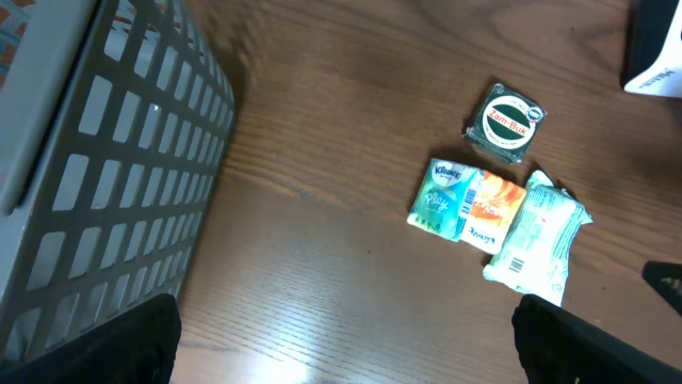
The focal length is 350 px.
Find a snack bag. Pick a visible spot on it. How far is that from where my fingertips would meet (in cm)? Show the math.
Where the fingertips would meet: at (340, 315), depth ~ 9.5 cm
Snack bag: at (529, 266), depth ~ 34.8 cm
Forward = object depth - fingertip depth = 34.8 - 9.5 = 25.3 cm
Right of the fingertips ~ 18.8 cm
Down from the fingertips ~ 4.1 cm
Straight-line distance = sqrt(forward**2 + right**2 + down**2) = sqrt(25.3**2 + 18.8**2 + 4.1**2) = 31.8 cm
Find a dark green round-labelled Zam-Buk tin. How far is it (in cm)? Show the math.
Location: (509, 116)
Opposite edges: (478, 108), (532, 139)
Size in pixels = sqrt((532 - 478)**2 + (139 - 108)**2) = 62 px
Physical size ~ 6.4 cm
Distance = focal length * physical size / size in pixels = 350 * 6.4 / 62 = 36.1 cm
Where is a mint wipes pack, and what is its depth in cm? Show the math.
Location: (451, 182)
Opposite edges: (431, 233), (458, 164)
Size in pixels = sqrt((458 - 431)**2 + (233 - 164)**2) = 74 px
Physical size ~ 7.3 cm
Distance = focal length * physical size / size in pixels = 350 * 7.3 / 74 = 34.5 cm
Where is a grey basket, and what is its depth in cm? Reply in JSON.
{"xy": [110, 166], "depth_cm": 18.0}
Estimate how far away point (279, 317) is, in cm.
37.8
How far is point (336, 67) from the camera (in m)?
0.389
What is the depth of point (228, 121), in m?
0.359
